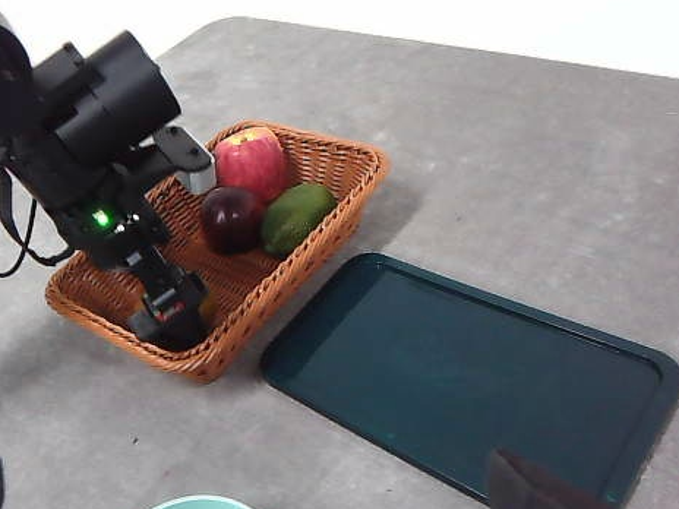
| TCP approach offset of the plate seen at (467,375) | 33.1 cm. |
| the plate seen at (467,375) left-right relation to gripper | Right. |
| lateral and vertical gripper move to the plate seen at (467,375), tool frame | Right by 16.3 cm, down by 14.5 cm. |
